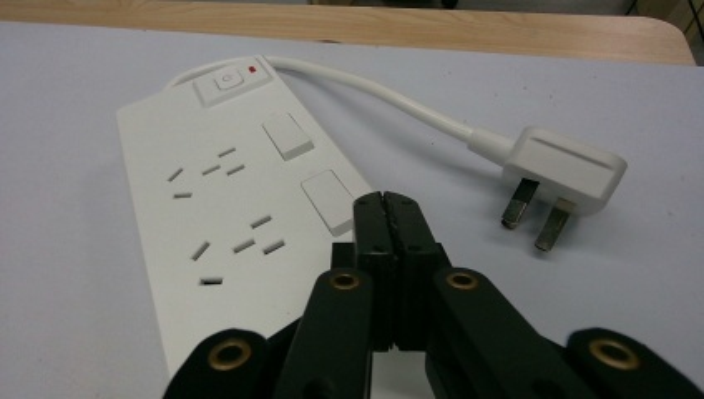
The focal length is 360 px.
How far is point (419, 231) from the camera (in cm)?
8.5
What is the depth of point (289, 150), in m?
0.149
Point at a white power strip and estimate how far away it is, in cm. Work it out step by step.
Position in the image: (248, 185)
Opposite edges: (142, 240), (346, 159)
Size in the image = √((346 - 142)² + (240 - 159)²) = 219 px
Actual size ≈ 8.3 cm
Depth = focal length × actual size / size in the image = 360 × 8.3 / 219 = 13.6 cm
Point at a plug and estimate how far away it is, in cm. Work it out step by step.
Position in the image: (565, 172)
Opposite edges: (503, 164), (596, 211)
Size in the image = √((596 - 503)² + (211 - 164)²) = 104 px
Actual size ≈ 3.5 cm
Depth = focal length × actual size / size in the image = 360 × 3.5 / 104 = 12.1 cm
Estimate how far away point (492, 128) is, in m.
0.183
